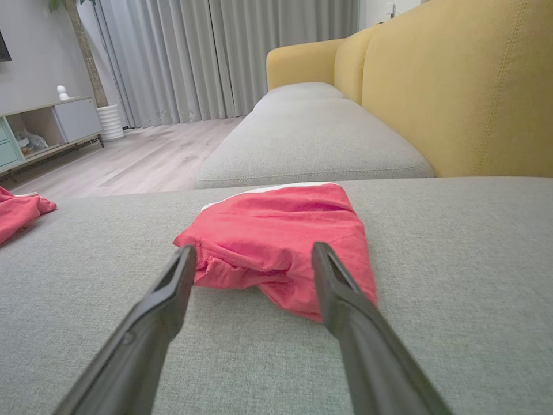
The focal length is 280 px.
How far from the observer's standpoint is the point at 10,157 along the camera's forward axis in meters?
1.88

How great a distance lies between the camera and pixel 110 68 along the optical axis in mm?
3574

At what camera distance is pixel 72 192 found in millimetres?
1734

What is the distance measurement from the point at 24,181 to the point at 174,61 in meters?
2.27

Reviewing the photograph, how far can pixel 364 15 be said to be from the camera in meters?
2.90

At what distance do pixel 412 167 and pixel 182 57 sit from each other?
3.66 metres

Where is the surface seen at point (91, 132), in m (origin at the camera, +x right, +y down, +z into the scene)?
(-1.826, -0.742, 2.700)

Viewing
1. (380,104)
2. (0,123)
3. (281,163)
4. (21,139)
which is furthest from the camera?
(21,139)

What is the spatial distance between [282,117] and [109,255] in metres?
0.90

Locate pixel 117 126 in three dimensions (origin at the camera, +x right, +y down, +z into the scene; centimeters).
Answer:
(-182.0, -93.3, 318.0)

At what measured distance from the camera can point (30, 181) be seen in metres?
2.05

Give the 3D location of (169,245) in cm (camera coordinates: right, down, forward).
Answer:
(-12.1, 4.2, 30.9)

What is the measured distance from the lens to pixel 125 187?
1724mm

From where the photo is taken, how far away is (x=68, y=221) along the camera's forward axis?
15.77 inches

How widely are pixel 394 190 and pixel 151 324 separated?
15.16 inches

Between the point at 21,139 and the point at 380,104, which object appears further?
the point at 21,139

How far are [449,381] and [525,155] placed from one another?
0.53 meters

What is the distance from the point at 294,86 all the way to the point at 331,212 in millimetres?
2316

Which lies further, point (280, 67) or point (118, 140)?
point (118, 140)

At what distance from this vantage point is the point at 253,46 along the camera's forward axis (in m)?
3.44

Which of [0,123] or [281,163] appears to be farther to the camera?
[0,123]

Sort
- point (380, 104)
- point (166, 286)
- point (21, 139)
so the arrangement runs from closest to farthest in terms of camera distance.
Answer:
1. point (166, 286)
2. point (380, 104)
3. point (21, 139)

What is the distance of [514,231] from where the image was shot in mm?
295
